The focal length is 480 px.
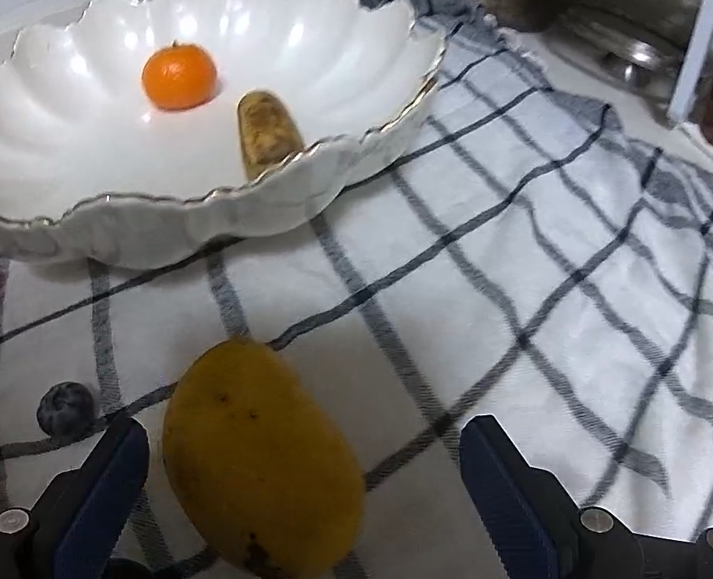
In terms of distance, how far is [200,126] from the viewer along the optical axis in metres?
0.261

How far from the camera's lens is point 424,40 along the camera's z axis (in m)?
0.227

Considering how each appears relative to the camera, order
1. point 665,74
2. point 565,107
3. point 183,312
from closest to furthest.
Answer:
1. point 183,312
2. point 565,107
3. point 665,74

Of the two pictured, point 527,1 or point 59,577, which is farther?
point 527,1

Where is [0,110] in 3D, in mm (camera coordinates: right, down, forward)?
(-220, -115, 225)

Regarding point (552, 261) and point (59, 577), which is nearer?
point (59, 577)

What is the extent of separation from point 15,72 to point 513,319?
332 millimetres

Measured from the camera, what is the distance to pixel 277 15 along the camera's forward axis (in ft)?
0.983

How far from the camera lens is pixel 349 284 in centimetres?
19.8

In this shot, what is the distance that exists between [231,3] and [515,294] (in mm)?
282

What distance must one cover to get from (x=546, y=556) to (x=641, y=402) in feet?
0.425

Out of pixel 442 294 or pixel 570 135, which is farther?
pixel 570 135

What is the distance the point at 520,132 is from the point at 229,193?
0.720 ft

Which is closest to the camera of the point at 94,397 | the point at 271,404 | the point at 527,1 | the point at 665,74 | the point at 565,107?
the point at 271,404

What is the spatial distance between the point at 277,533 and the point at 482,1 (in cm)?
49.3

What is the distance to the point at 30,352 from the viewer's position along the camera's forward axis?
16.2cm

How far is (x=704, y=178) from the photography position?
258 millimetres

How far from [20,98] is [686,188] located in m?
0.436

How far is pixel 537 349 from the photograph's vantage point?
18.2cm

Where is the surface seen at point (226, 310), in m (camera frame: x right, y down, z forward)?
(-0.051, 0.008, 0.185)

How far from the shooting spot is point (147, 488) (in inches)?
5.29

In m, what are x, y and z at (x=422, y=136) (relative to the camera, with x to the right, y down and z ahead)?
(0.041, -0.091, 0.278)

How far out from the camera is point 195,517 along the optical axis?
0.109m
